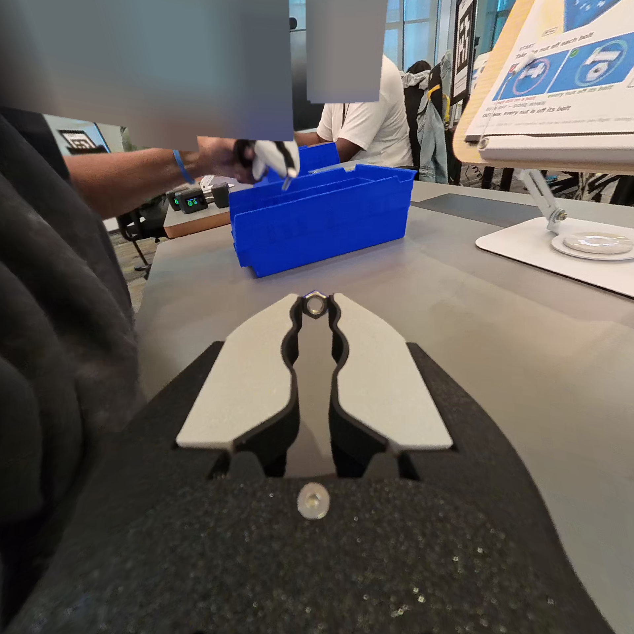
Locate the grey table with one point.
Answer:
(480, 343)

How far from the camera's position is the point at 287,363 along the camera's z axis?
0.087 metres

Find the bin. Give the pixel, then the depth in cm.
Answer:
(319, 223), 39.5 cm

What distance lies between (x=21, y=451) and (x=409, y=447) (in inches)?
10.28

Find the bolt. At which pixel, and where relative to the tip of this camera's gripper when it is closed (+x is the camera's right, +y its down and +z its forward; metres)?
(285, 183), offset (-0.046, -0.187, 0.250)

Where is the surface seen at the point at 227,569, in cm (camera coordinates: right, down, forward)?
(-1.4, 3.9, 4.1)

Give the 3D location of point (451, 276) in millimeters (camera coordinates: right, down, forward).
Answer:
(171, -51, 337)

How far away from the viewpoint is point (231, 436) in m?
0.064

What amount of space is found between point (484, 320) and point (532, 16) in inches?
13.46

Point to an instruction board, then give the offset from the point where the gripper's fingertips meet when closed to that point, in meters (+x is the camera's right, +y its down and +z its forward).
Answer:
[555,79], offset (0.237, -0.226, 0.120)

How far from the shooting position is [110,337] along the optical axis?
0.845ft

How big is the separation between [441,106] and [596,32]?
1.185 meters

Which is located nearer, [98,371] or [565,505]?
[565,505]

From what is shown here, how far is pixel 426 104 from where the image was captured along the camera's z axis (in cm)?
121.4

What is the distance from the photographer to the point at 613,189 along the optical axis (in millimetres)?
1505

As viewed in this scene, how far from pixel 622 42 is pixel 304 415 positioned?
410mm

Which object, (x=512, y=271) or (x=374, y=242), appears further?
(x=374, y=242)

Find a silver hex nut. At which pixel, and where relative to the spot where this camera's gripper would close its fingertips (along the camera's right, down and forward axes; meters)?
(314, 305), offset (-0.001, 0.004, -0.003)

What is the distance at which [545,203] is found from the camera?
361 millimetres

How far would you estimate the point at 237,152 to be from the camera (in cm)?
40.0

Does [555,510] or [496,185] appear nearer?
[555,510]

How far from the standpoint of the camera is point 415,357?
0.088m
